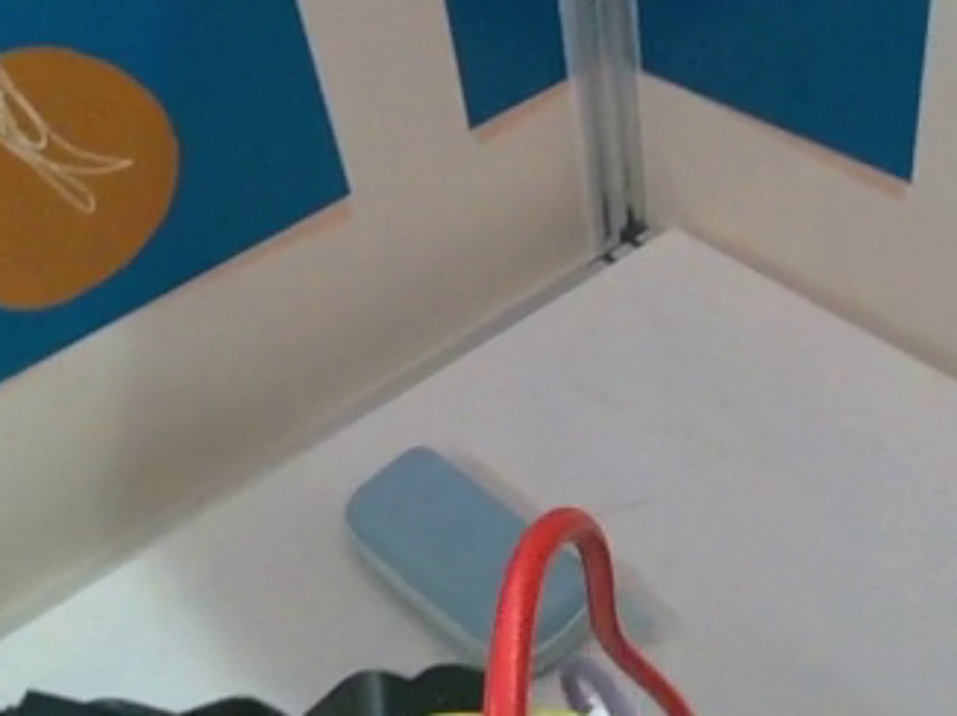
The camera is 56 centimeters above the table.
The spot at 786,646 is 0 centimeters above the table.
